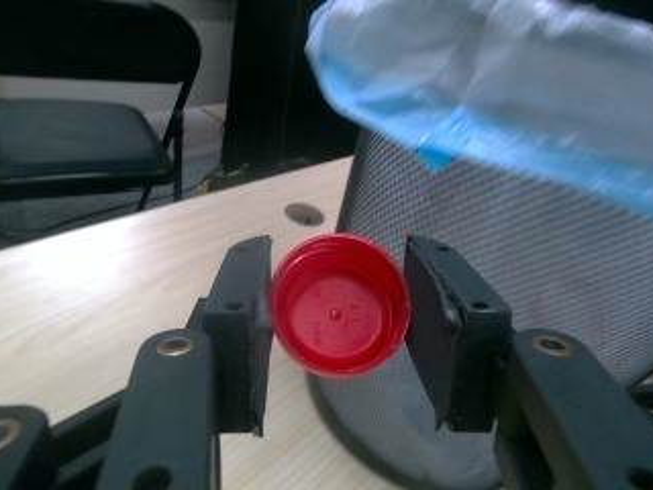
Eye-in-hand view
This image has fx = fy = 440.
measured depth of pixel column 354, row 335	94 mm
camera depth of pixel column 333, row 431	309 mm
farther target (pixel column 613, row 362, the red bottle cap @ column 337, row 305)	Pixel column 613, row 362
pixel column 1, row 139 depth	891 mm
pixel column 631, row 248 range from camera	174 mm
pixel column 462, row 413 distance from the red bottle cap @ column 337, row 305	32 mm
pixel column 613, row 362 to pixel column 631, row 248 dist	63 mm
spatial distance pixel column 1, row 139 to pixel column 354, row 335	1092 mm
